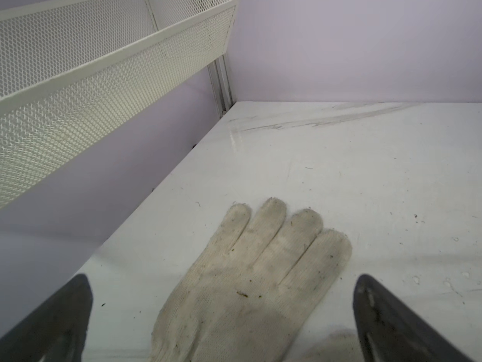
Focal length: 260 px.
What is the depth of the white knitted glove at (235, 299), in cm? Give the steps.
Actual size ≈ 9.9 cm
Edge pixels: (190, 268), (293, 339)
Size in pixels = √((293 - 190)² + (339 - 268)²) = 125 px
Distance = focal length × actual size / size in pixels = 260 × 9.9 / 125 = 20.6 cm
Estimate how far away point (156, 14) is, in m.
0.355
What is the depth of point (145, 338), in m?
0.205
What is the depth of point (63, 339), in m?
0.079
